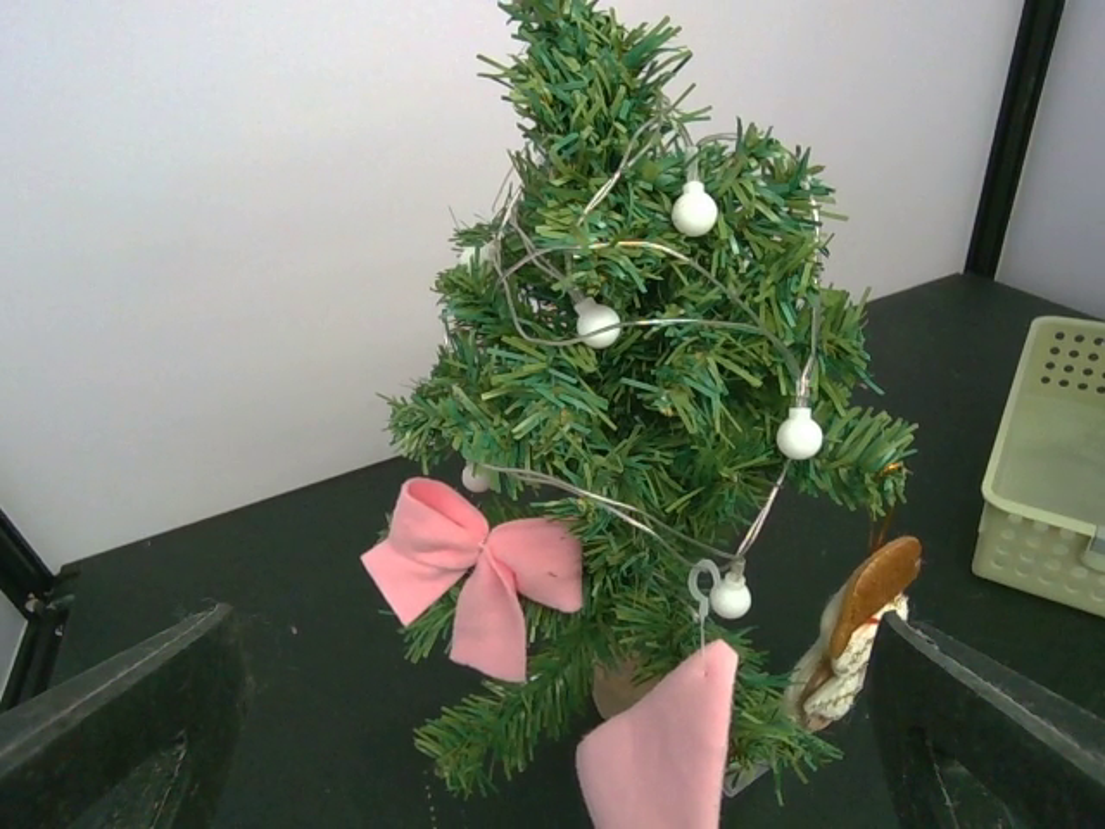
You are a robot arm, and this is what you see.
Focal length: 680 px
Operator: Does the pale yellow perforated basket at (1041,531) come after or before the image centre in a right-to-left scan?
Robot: before
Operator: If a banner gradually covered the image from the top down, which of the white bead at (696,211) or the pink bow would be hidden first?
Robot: the white bead
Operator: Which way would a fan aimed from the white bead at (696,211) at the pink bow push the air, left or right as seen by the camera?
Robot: left
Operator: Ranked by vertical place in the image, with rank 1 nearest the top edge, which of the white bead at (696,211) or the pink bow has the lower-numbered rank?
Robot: the white bead
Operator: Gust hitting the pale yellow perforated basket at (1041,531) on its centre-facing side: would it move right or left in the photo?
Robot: right
